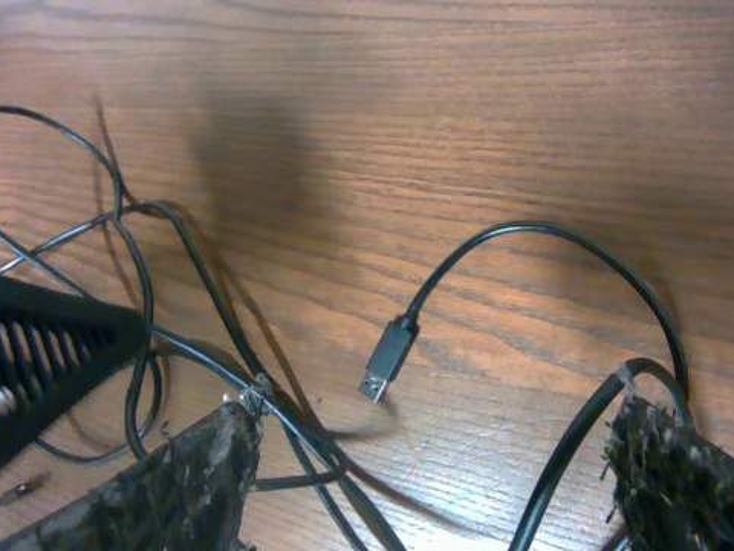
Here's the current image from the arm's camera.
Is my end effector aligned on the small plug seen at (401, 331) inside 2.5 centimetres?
nope
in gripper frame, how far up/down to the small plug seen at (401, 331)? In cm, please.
down 5.7 centimetres
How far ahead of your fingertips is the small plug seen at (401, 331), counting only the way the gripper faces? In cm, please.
14.0 centimetres
